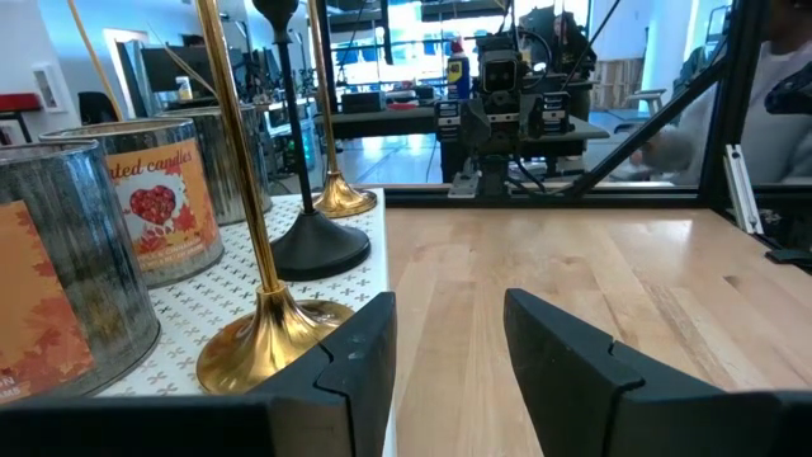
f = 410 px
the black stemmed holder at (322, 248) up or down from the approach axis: down
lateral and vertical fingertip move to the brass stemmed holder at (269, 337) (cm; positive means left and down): (6, 3)
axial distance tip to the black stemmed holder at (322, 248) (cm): 13
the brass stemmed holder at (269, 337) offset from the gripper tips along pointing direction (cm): 3
